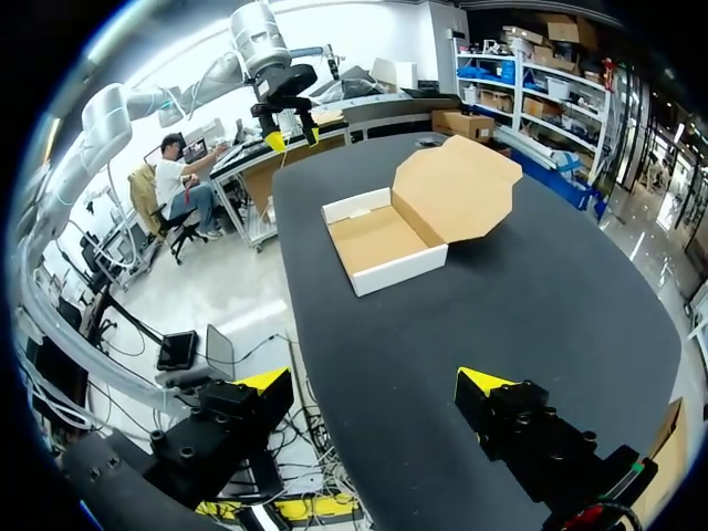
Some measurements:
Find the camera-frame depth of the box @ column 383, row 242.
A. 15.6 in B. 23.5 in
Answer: A
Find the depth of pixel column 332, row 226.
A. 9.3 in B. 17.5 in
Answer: B
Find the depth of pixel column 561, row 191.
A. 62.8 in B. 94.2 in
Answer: A
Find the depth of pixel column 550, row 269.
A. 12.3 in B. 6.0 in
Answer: A
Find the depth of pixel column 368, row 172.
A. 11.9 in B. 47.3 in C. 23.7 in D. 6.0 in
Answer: C
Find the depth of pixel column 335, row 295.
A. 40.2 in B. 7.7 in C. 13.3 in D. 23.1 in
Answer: C
